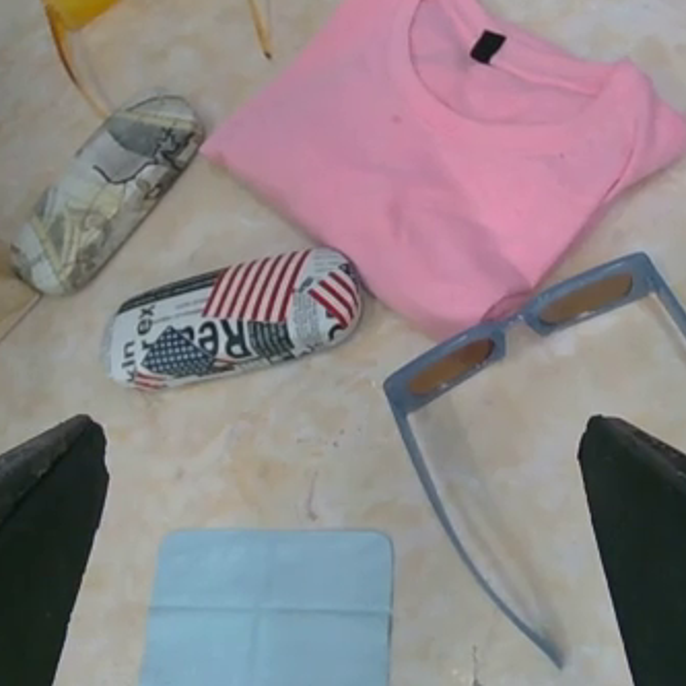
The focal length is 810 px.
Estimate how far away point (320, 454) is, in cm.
44.2
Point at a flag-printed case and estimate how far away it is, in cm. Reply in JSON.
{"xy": [235, 320], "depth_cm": 44.6}
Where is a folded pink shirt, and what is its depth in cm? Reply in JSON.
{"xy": [452, 128], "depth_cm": 46.9}
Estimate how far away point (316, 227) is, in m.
0.472
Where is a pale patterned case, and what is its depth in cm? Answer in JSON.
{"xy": [106, 194], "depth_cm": 52.0}
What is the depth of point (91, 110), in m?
0.605
